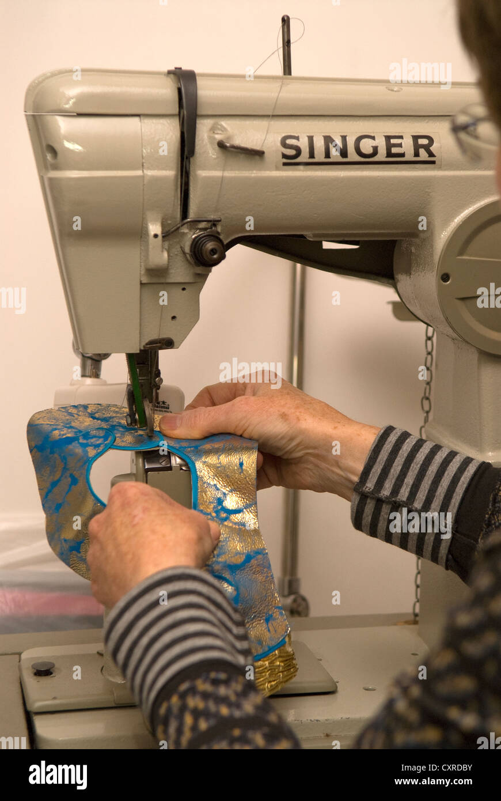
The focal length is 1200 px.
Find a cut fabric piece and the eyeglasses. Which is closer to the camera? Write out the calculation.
Cut fabric piece: pixel (209, 497), depth ≈ 78.4 cm
Eyeglasses: pixel (476, 132), depth ≈ 66.5 cm
Comparison: 66.5 < 78.4
Closer to the camera: eyeglasses
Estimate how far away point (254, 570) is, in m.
0.772
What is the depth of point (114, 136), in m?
0.769
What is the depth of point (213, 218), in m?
0.800
